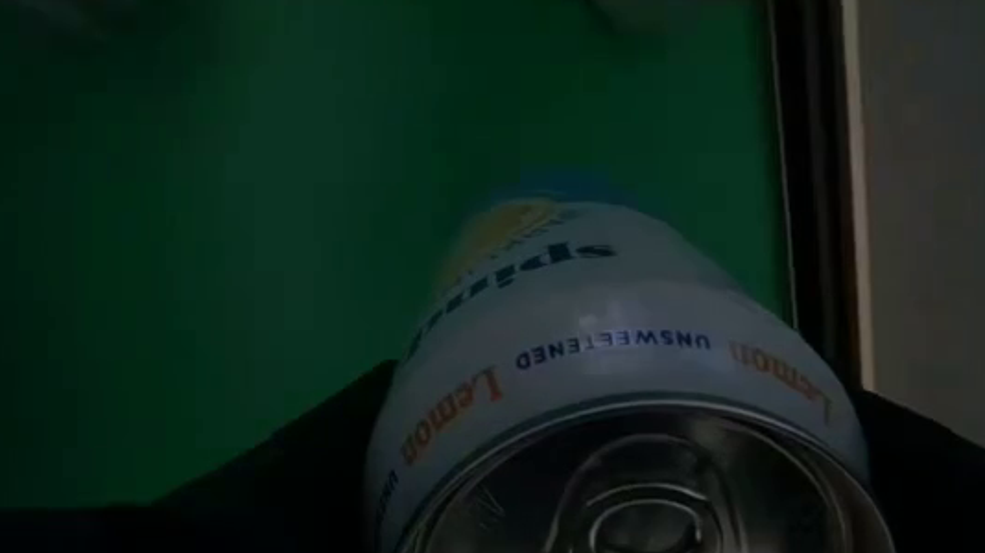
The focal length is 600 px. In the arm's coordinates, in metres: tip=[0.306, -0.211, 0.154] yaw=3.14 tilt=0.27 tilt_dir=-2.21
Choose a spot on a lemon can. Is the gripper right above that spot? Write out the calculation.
Lemon can: at (620, 424)
Where the gripper would land: (578, 383)
Gap right in the image ≈ -0.006 m, ignoring height (the point only appears right of the landing spot because of the viewpoint)
Gap up in the image ≈ 0.008 m, ignoring height (the point only appears below the landing spot because of the viewpoint)
Image right, in the arm's axes = (cos(yaw), sin(yaw)) = (cos(3.14), sin(3.14)) = (-1.000, 0.002)
Image up, in the arm's axes = (-sin(yaw), cos(yaw)) = (-0.002, -1.000)
Move = gap right * image right + gap up * image up = -0.006 * (-1.000, 0.002) + 0.008 * (-0.002, -1.000) = (0.006, -0.008) m
Goal = tip + move = (0.306, -0.211) + (0.006, -0.008) = (0.312, -0.219) m
Length of the move = sqrt(0.006^2 + (-0.008)^2) = 0.010 m
Lined up (within 0.02 m)? 0.010 < 0.02, so yes
